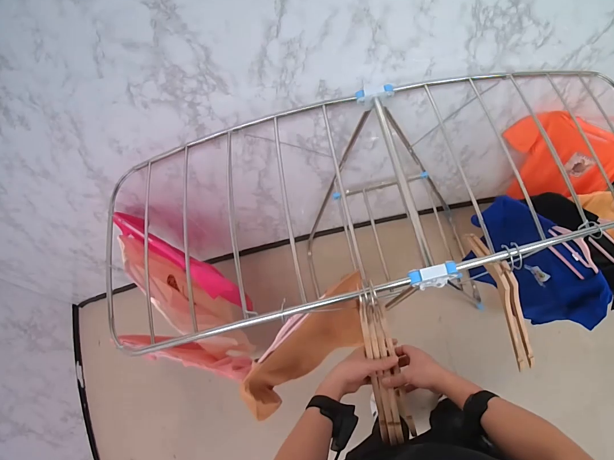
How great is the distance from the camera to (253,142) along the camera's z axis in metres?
0.961

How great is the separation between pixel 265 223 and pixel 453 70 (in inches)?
34.64

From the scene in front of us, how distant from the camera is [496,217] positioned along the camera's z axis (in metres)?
0.758

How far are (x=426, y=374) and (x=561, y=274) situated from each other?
546 mm

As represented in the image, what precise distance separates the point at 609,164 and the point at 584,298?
56.1 cm

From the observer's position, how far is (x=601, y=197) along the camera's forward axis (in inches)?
27.54

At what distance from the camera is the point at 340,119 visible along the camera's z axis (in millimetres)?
906

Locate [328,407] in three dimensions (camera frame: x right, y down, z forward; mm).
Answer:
(21, 265, 485)

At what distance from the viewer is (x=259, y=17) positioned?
1.966 ft

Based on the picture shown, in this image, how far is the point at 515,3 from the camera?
549mm

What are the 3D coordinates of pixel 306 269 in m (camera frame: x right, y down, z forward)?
(-0.001, 0.168, 1.519)

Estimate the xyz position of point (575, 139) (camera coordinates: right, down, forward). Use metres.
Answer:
(0.813, -0.329, 0.848)

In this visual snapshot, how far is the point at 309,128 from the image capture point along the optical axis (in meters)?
0.939

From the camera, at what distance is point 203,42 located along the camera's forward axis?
0.632 m

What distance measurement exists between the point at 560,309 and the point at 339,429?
2.544 ft

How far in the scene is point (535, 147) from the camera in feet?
3.168

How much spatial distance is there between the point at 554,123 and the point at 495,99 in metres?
0.212
